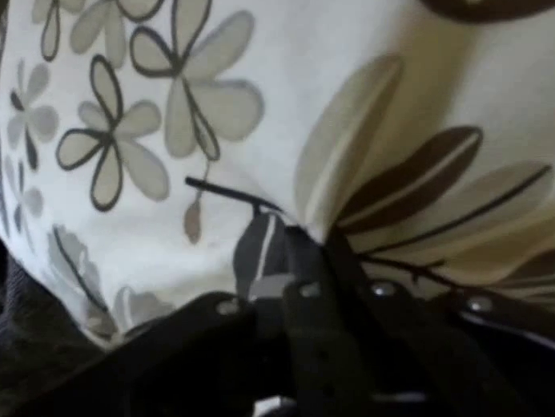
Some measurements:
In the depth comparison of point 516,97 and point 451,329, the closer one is point 451,329.
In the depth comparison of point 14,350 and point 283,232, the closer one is point 283,232.
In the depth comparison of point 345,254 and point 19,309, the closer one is point 345,254.
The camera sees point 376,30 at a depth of 5.4 inches.
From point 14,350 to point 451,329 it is 16.9 inches.
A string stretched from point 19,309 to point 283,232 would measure 12.4 inches.
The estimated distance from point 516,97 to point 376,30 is 1.5 inches.
